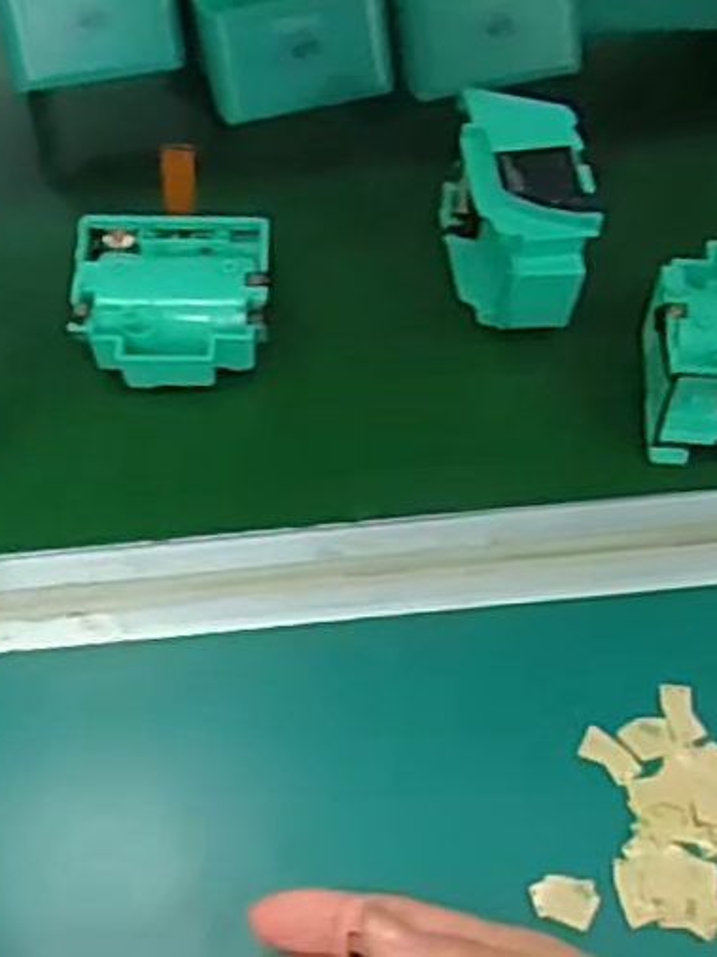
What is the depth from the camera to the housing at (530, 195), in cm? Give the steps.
Edge pixels: (514, 94), (514, 331)
True size parallel to the image plane ≈ 9.3 cm
Size in pixels = 331 − 94 = 237 px
Focal length ≈ 1170 px
Distance from the camera = focal length × true size / size in pixels = 1170 × 9.3 / 237 = 45.9 cm
